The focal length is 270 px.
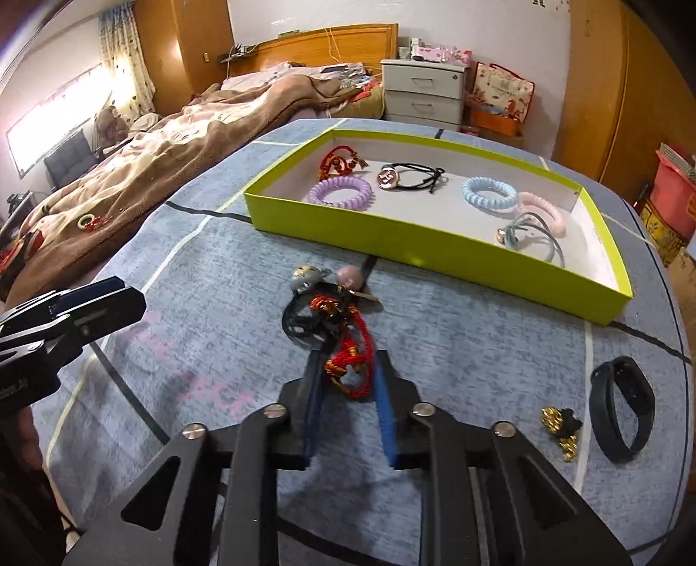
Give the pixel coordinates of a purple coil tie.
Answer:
(339, 192)

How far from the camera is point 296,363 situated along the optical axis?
5.04 inches

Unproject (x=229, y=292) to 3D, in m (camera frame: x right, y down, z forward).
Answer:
(-0.075, 0.000, 0.161)

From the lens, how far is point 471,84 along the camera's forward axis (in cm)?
101.3

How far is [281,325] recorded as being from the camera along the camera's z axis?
0.142 metres

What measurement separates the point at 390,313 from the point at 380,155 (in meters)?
0.191

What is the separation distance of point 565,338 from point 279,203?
0.651 feet

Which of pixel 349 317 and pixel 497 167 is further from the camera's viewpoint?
pixel 497 167

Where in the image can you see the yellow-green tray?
(435, 244)

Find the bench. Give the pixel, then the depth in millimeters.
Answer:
(218,279), 169 millimeters

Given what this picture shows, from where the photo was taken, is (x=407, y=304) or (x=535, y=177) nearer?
(x=407, y=304)

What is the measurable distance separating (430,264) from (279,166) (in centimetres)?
14.7

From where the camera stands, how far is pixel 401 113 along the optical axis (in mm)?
1095

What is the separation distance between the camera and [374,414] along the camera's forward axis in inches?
4.27

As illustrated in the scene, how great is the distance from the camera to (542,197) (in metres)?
0.201

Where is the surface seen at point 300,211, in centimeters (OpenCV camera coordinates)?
(-2.9, -5.1, 16.1)

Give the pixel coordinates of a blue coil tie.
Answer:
(490,194)

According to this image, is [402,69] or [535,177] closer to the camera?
[535,177]

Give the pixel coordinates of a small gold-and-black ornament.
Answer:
(561, 429)

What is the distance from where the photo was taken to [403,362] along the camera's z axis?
0.403ft

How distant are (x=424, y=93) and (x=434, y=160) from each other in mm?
1119

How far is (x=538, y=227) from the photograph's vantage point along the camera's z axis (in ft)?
0.531

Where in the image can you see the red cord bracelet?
[350,370]
